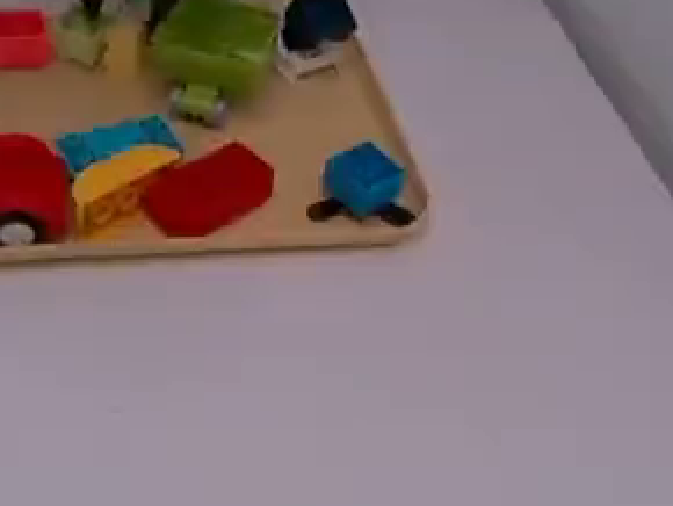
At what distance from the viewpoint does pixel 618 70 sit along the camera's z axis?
0.666m

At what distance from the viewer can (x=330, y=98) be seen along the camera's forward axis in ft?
1.898

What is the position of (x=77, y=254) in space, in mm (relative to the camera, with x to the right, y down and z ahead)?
(-128, 1, 444)

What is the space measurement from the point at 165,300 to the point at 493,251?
185 mm

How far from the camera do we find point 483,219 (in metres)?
0.531

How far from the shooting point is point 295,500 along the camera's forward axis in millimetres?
382

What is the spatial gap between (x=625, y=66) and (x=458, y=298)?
0.273 metres

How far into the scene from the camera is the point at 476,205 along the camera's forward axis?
21.17 inches

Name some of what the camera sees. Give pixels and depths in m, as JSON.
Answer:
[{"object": "green block", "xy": [216, 38], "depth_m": 0.534}]

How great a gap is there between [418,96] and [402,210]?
4.98 inches

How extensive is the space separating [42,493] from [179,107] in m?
0.251

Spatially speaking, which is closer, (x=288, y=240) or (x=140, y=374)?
(x=140, y=374)

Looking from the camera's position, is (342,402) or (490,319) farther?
(490,319)

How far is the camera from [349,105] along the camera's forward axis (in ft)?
1.896

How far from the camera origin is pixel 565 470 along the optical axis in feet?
1.374

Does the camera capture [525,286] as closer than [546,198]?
Yes

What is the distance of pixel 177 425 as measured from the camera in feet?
1.302

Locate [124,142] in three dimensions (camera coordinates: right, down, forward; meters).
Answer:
(-0.114, -0.059, 0.483)
